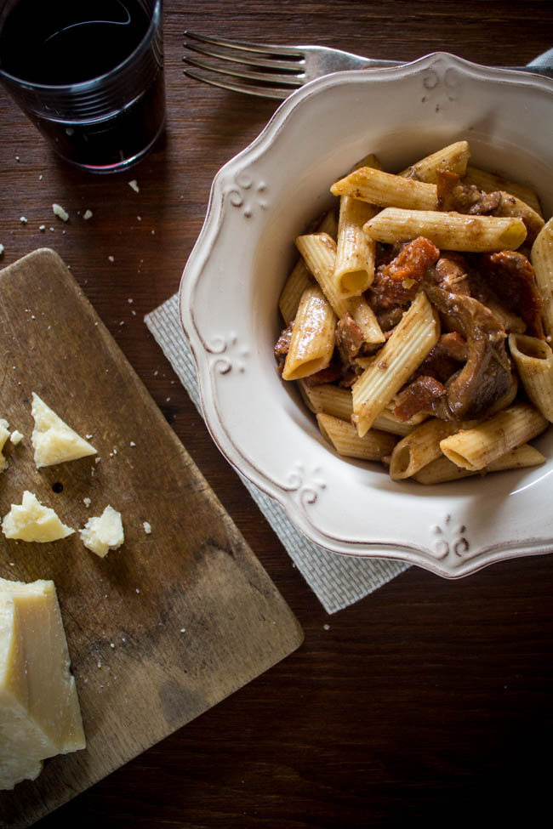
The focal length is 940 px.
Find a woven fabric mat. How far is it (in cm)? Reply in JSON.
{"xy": [302, 552], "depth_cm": 38.5}
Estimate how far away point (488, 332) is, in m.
0.313
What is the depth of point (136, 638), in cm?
38.5
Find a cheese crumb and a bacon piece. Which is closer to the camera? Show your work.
Cheese crumb: at (103, 532), depth: about 38.2 cm
Bacon piece: at (479, 358), depth: about 31.2 cm
Comparison: 31.2 < 38.2
Closer: bacon piece
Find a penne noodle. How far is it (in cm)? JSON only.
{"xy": [448, 229], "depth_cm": 32.1}
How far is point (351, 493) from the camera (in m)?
0.319
